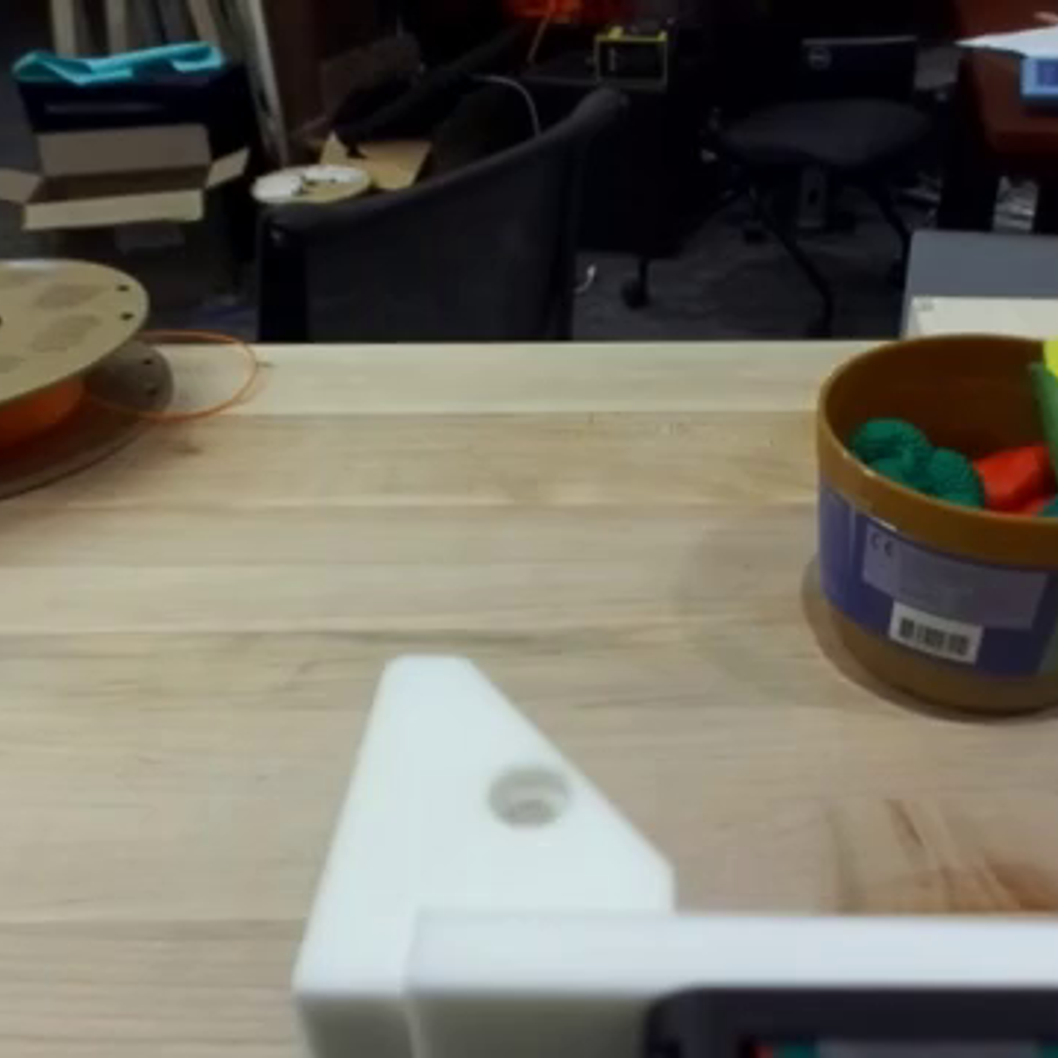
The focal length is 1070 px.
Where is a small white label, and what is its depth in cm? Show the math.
Position in the image: (944, 636)
Edges: (891, 622), (976, 647)
Span in pixels = sqrt((976 - 891)**2 + (647 - 622)**2) = 89 px
Physical span ~ 3.0 cm
Distance from the camera = focal length * physical span / span in pixels = 1070 * 3.0 / 89 = 36.1 cm
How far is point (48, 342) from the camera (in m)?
0.551
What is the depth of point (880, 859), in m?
0.354
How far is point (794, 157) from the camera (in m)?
2.484
